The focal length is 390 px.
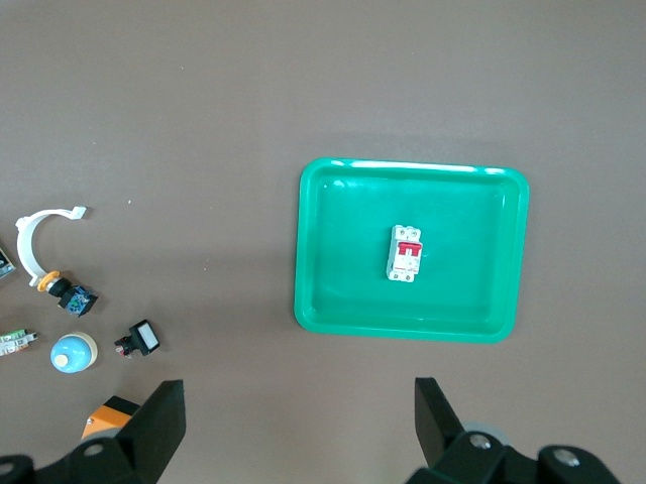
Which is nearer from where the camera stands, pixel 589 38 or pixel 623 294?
pixel 589 38

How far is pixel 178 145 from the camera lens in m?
0.60

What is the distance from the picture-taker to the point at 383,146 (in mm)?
587

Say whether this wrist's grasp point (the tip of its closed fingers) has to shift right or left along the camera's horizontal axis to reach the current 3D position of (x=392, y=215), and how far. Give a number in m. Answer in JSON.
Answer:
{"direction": "right", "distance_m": 0.113}

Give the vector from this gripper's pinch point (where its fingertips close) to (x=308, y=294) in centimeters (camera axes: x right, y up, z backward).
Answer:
(-1.6, -2.0, -44.3)

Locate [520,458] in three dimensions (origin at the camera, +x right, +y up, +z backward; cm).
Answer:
(5.3, -5.8, -10.5)

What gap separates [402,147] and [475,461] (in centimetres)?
53.4

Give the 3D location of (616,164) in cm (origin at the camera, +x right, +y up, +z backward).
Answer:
(43.3, 11.7, -57.5)

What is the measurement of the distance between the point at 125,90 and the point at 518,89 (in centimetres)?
58.8

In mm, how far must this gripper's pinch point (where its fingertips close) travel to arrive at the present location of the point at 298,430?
547

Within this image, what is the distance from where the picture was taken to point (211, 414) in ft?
2.14

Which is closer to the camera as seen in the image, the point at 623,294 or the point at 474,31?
the point at 474,31

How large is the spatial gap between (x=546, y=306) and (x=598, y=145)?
25.2cm

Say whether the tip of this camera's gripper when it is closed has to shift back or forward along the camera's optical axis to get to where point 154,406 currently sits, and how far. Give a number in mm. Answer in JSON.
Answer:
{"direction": "back", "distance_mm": 37}

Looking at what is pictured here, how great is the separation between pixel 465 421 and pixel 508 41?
1.937 ft

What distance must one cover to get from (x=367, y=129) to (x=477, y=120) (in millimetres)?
163

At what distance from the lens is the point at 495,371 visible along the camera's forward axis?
622 mm

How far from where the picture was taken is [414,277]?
612mm

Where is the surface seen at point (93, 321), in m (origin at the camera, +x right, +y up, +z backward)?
(-0.383, -0.128, -0.639)

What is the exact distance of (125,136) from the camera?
23.61 inches

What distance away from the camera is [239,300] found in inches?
24.60

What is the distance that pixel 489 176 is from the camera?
1.862ft

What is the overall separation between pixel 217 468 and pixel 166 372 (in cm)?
18.9

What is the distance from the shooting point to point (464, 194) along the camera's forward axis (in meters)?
0.59

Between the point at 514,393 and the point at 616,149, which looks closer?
the point at 616,149
